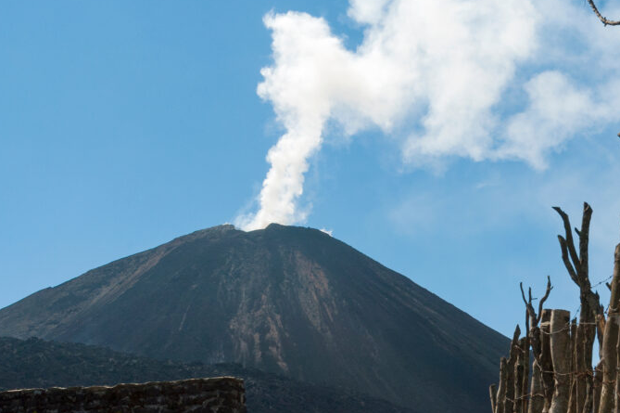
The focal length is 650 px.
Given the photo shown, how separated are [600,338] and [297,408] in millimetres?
36358

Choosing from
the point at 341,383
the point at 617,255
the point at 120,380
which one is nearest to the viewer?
the point at 617,255

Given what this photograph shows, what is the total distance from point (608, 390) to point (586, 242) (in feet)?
11.1

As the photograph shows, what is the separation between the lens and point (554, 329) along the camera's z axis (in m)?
8.43

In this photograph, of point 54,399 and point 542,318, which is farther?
point 54,399

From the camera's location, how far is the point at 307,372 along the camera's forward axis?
78.8m

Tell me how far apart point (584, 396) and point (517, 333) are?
11.5 feet

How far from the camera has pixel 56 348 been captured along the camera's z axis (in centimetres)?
4639

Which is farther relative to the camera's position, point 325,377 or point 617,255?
point 325,377

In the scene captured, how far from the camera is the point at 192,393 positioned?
12.2 m

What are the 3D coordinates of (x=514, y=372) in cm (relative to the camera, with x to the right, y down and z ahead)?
(357, 290, 1093)

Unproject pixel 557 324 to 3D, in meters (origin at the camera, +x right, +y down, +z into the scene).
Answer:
(3.34, 1.59, 8.46)

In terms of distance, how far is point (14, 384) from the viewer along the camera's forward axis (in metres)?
39.0

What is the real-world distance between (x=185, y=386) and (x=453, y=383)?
7008 cm

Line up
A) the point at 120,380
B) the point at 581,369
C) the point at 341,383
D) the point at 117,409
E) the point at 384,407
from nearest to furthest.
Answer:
the point at 581,369, the point at 117,409, the point at 120,380, the point at 384,407, the point at 341,383

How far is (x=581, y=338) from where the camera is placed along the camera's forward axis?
8.47 metres

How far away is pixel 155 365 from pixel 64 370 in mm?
5759

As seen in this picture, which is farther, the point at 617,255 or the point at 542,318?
the point at 542,318

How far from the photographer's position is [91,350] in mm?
47667

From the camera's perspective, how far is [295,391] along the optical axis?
44.6m

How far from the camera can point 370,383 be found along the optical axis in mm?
76831

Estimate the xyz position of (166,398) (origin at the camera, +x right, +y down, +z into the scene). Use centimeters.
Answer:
(-266, 358, 1215)

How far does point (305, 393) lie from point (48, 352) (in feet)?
57.9
